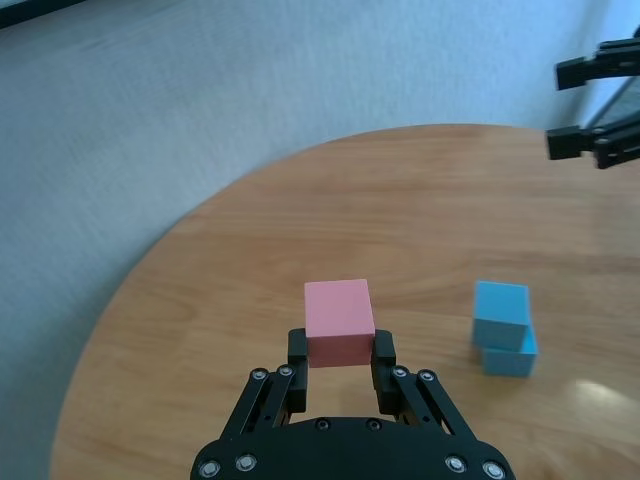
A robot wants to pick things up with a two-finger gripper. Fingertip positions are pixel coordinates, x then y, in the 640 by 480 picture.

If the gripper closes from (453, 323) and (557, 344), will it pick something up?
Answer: Yes

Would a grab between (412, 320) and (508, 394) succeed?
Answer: No

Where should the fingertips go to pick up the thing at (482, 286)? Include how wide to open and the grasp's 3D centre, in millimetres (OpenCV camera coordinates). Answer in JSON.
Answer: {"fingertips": [[454, 326], [554, 339]], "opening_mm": 60, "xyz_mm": [123, 58, 256]}

